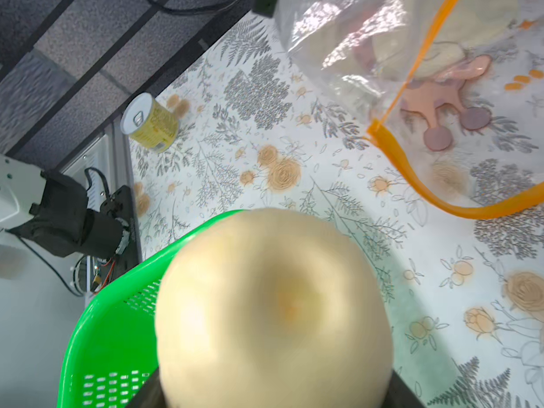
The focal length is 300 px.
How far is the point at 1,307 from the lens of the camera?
0.590 meters

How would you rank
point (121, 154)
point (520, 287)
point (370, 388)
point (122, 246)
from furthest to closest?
point (121, 154) > point (122, 246) > point (520, 287) > point (370, 388)

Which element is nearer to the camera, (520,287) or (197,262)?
(197,262)

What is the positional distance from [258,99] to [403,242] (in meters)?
0.287

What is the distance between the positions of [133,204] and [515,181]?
50.9 cm

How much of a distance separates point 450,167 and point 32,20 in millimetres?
651

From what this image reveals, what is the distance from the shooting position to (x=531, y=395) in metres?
0.203

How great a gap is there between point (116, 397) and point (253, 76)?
1.426 feet

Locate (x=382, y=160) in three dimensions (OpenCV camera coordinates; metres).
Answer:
(0.118, -0.043, 0.316)

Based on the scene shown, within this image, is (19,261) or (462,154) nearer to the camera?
(462,154)

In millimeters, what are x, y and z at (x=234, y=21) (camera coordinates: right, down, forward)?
(-77, -345, 601)

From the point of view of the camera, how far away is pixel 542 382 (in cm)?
20.3

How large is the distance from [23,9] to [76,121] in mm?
203

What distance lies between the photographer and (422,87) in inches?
12.83

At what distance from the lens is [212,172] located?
0.437m

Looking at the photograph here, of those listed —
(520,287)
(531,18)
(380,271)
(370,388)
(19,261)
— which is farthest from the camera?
(19,261)

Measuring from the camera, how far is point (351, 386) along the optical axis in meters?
0.070

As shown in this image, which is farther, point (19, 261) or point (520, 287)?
point (19, 261)

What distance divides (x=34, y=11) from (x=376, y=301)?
0.658m

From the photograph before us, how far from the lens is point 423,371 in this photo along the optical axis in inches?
9.23

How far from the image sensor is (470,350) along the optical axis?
8.91 inches

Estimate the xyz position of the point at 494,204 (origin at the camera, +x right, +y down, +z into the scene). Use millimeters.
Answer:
(190, 0, 255)

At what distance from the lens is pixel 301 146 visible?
1.232ft
